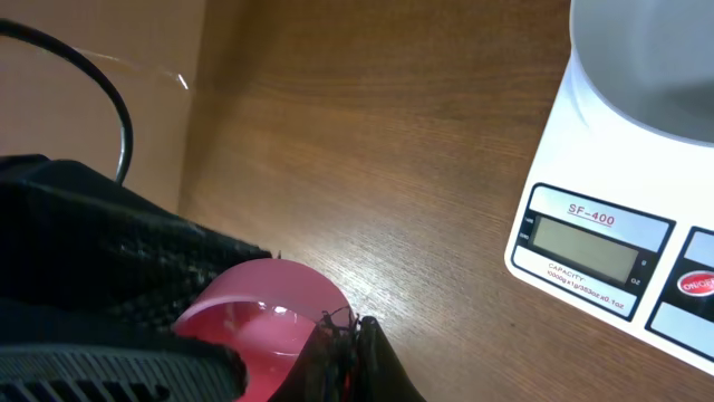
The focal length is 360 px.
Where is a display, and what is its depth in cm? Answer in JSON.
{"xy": [608, 257], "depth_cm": 19.1}
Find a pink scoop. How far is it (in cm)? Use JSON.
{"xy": [224, 322], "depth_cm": 10.5}
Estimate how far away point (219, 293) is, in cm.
9.3
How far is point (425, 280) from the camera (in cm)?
30.2
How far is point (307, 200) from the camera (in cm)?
43.8
